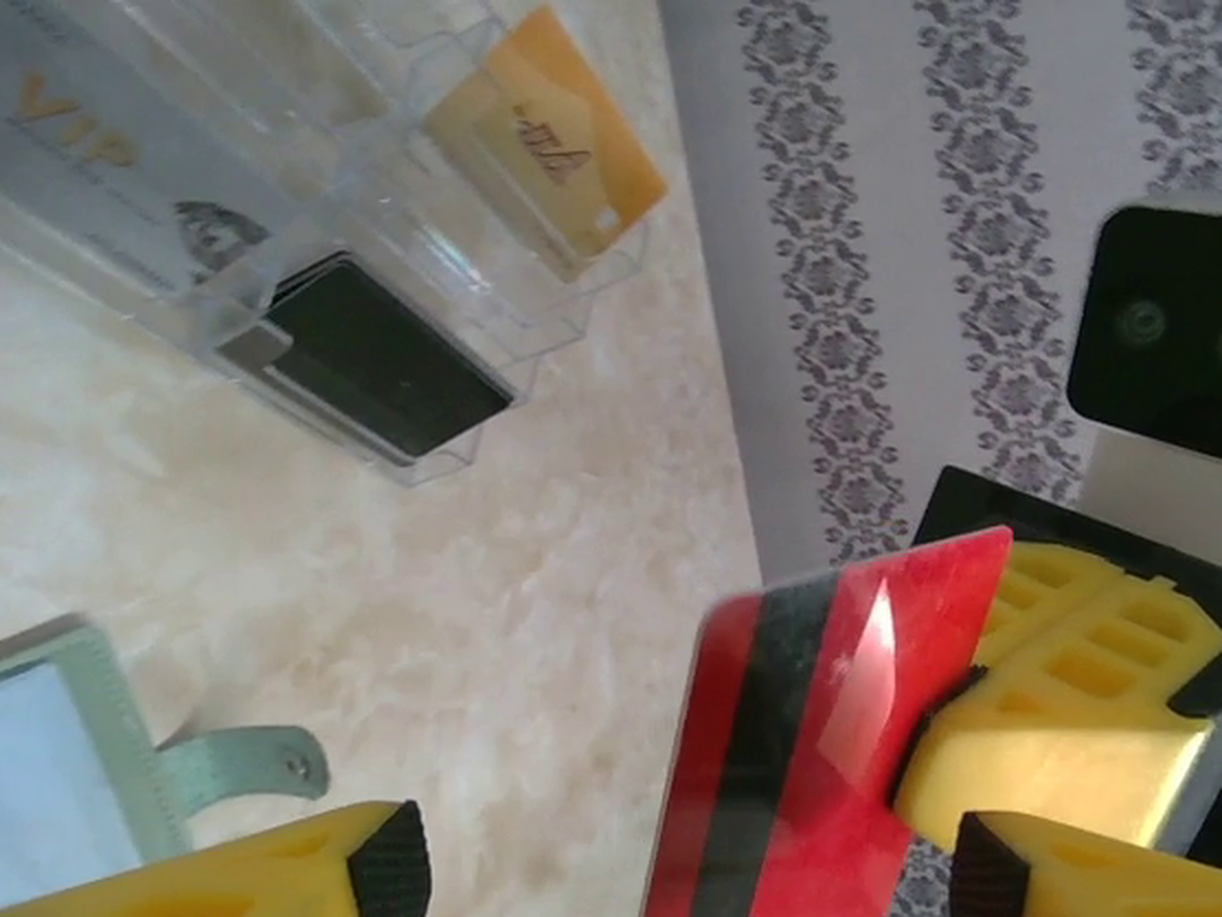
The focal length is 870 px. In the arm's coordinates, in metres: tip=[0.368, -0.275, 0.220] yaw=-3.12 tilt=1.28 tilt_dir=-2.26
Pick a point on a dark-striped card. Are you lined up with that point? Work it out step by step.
Dark-striped card: at (753, 790)
Where the gripper would land, going straight down: (690, 848)
Gap right in the image ≈ -0.004 m
Gap up in the image ≈ 0.006 m
Image right, in the arm's axes = (cos(yaw), sin(yaw)) = (cos(-3.12), sin(-3.12)) = (-1.000, -0.022)
Image up, in the arm's axes = (-sin(yaw), cos(yaw)) = (0.022, -1.000)
Move = gap right × image right + gap up × image up = -0.004 × (-1.000, -0.022) + 0.006 × (0.022, -1.000) = (0.004, -0.006) m
Target = tip + move = (0.368, -0.275) + (0.004, -0.006) = (0.372, -0.281) m
Length of the move = √(0.004² + (-0.006)²) = 0.007 m
Lined up (within 0.02 m)? 0.007 < 0.02, so yes
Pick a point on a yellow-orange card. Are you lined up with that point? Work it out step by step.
Yellow-orange card: at (571, 128)
Where the gripper would land, going straight down: (690, 848)
Gap right in the image ≈ 0.096 m (as if seen from straight overhead; perspective puts the point's pixel left of the landing spot)
Gap up in the image ≈ 0.231 m
Image right, in the arm's axes = (cos(yaw), sin(yaw)) = (cos(-3.12), sin(-3.12)) = (-1.000, -0.022)
Image up, in the arm's axes = (-sin(yaw), cos(yaw)) = (0.022, -1.000)
Move = gap right × image right + gap up × image up = 0.096 × (-1.000, -0.022) + 0.231 × (0.022, -1.000) = (-0.091, -0.233) m
Target = tip + move = (0.368, -0.275) + (-0.091, -0.233) = (0.277, -0.508) m
Length of the move = √((-0.091)² + (-0.233)²) = 0.250 m
Lined up (within 0.02 m)? 0.250 ≥ 0.02, so no
